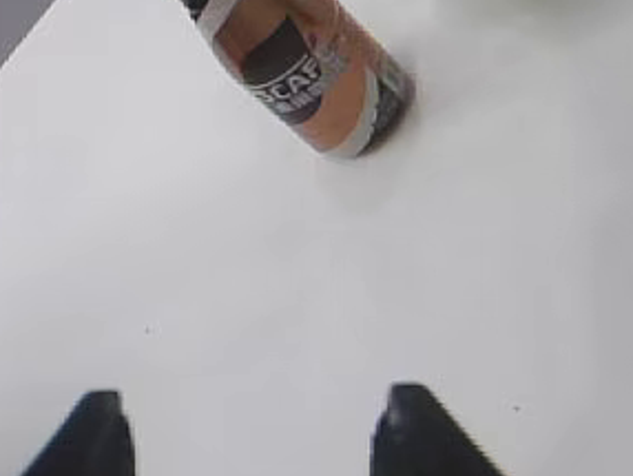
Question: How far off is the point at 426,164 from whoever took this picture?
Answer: 487 millimeters.

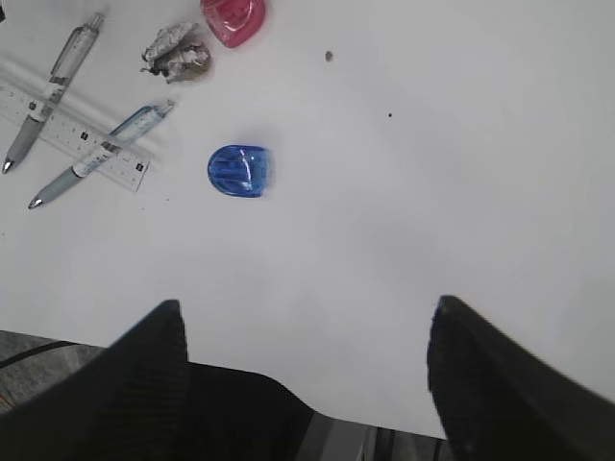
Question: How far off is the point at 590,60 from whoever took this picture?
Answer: 289 millimeters.

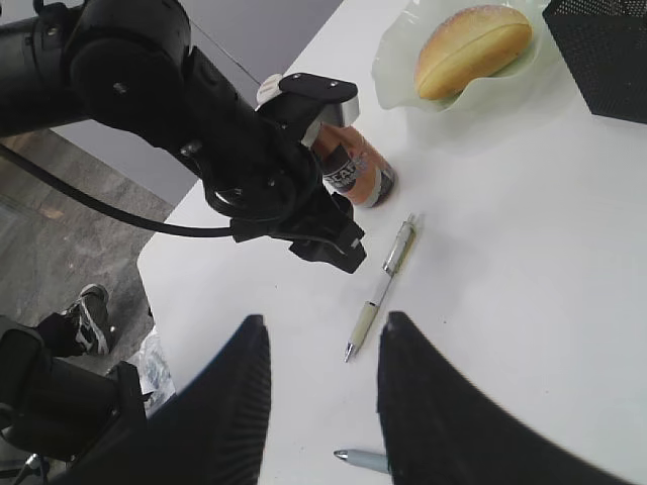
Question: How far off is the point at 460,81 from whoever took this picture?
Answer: 482 millimeters.

